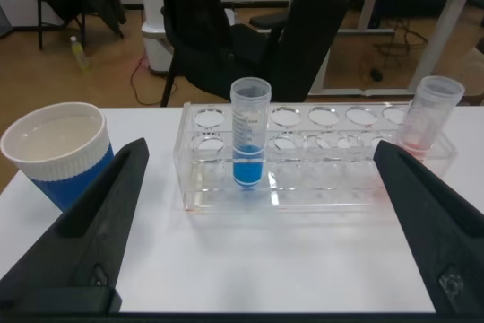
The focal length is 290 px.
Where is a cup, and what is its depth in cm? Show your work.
Pixel: (56, 142)
Opposite edges: (29, 177), (96, 108)
Size in the image = √((96 − 29)² + (177 − 108)²) = 96 px
Actual size ≈ 7.6 cm
Distance from the camera = focal length × actual size / size in the image = 290 × 7.6 / 96 = 23.0 cm
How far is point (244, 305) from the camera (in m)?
0.219
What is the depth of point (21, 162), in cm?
20.3
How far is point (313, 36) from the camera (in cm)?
85.5
